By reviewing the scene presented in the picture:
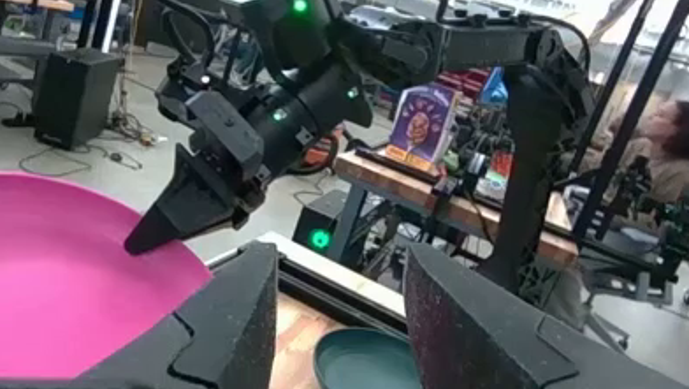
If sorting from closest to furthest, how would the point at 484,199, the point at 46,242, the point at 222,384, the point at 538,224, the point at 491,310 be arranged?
the point at 222,384
the point at 491,310
the point at 46,242
the point at 538,224
the point at 484,199

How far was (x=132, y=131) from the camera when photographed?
4233 millimetres

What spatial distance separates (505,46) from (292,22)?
243 mm

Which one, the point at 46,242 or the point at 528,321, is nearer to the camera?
the point at 528,321

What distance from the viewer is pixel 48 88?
11.311 feet

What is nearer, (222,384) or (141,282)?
(222,384)

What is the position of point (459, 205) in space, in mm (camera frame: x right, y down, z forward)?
(368, 32, 1893)

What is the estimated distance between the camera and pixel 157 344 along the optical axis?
0.064m

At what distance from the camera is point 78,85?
3429mm

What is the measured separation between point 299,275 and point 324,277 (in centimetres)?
4.1

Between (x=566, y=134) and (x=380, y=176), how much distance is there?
132.4cm

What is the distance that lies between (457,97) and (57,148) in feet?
8.607

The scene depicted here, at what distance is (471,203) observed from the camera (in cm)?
194.2

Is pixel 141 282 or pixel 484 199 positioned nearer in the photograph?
pixel 141 282

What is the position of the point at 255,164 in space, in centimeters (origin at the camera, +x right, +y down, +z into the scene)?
(-6.1, -2.1, 38.6)

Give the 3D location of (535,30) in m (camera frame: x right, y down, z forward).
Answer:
(0.183, -0.159, 0.560)

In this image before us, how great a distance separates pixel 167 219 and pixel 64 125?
140.30 inches

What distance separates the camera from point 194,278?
0.373m

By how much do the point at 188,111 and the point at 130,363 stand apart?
32.2 cm

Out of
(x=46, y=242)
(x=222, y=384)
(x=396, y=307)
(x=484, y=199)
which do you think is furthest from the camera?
(x=484, y=199)

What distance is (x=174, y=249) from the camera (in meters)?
0.390

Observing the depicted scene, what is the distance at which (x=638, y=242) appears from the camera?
1.930 meters

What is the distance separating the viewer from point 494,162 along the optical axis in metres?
2.064
